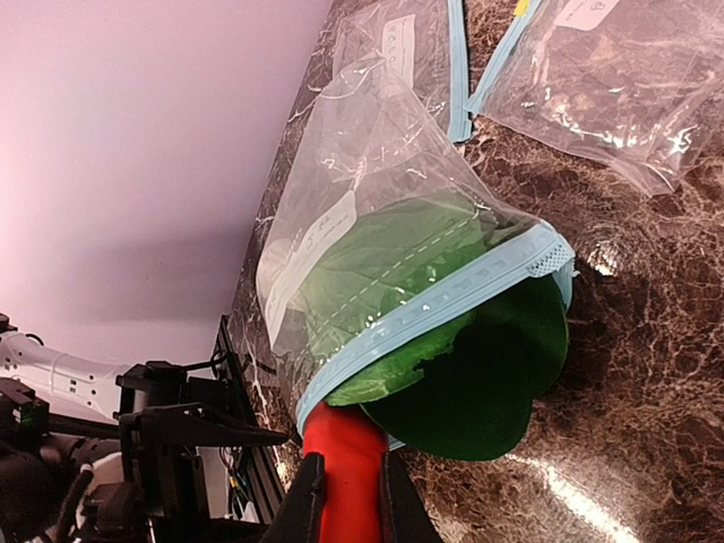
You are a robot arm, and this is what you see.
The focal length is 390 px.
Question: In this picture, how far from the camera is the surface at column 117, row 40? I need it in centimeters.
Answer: 46.4 centimeters or so.

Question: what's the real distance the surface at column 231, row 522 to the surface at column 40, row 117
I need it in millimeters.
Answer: About 627 millimeters, straight-line.

